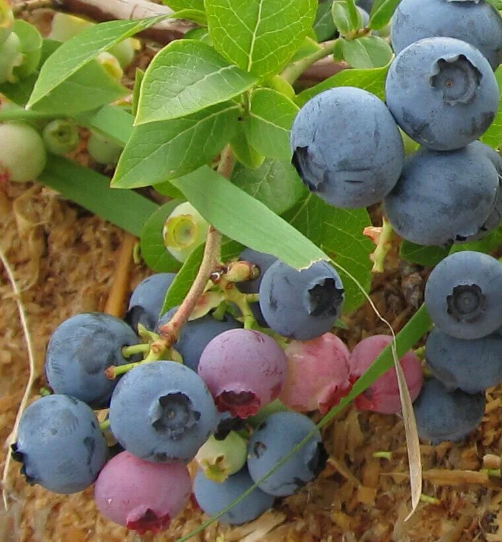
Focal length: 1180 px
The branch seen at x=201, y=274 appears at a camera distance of 17.1 cm.
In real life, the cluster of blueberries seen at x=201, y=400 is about 5.9 cm long.
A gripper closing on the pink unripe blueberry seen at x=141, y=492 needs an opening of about 1.3 cm.
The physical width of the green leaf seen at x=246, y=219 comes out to 0.6 cm.
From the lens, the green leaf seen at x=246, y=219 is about 16.5 cm away.
